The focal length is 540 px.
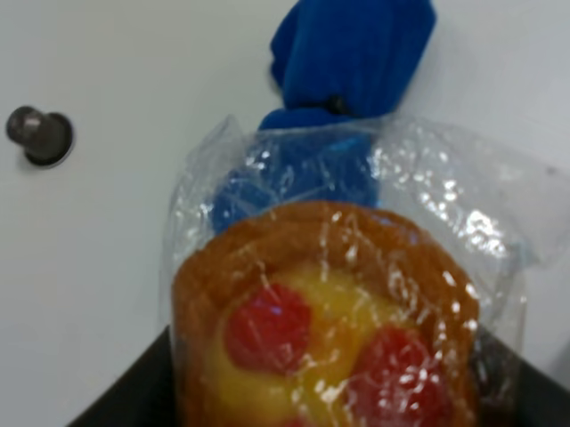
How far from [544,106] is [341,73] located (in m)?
0.108

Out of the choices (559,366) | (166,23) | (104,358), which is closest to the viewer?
(559,366)

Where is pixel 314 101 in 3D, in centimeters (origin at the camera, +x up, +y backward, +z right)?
(5.4, -26.8, 1.5)

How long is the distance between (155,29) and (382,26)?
0.177m

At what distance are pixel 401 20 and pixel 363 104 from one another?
4.3 centimetres

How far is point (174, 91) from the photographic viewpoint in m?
0.350

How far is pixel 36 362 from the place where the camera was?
317 millimetres

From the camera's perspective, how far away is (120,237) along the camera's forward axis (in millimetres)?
329

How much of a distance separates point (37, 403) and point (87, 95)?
0.196m

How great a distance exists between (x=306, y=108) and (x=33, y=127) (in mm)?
188

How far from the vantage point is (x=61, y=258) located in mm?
336

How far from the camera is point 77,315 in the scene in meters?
0.320

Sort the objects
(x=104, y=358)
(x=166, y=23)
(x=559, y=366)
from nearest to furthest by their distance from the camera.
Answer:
(x=559, y=366), (x=104, y=358), (x=166, y=23)

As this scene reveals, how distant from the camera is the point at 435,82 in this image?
301 mm

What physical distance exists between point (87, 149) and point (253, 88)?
117 mm

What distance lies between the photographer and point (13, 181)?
364 millimetres

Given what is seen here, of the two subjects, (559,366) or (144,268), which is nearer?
(559,366)

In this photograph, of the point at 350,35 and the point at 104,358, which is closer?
the point at 350,35

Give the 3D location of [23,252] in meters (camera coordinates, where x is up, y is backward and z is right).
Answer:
(-0.027, -0.344, -0.164)

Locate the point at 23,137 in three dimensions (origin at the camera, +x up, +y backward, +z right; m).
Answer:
(0.046, -0.348, -0.166)

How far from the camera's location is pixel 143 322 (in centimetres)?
30.8

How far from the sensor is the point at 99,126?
1.176 ft

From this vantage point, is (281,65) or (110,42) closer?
(281,65)
